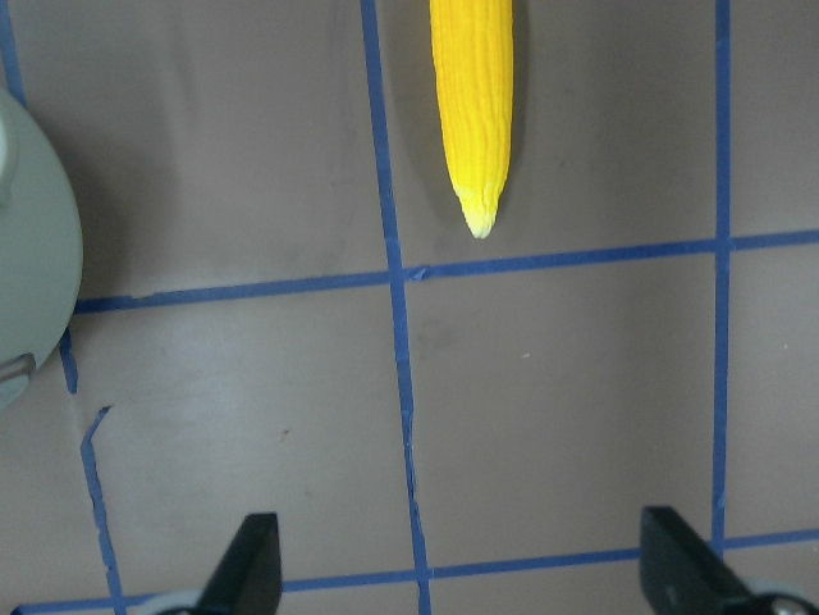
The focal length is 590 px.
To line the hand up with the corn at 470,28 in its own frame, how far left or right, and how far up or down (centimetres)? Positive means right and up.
(2.2, 20.5)
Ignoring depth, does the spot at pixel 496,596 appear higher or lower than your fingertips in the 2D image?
lower
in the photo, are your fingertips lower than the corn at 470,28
yes
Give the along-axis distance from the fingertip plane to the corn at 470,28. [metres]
0.210
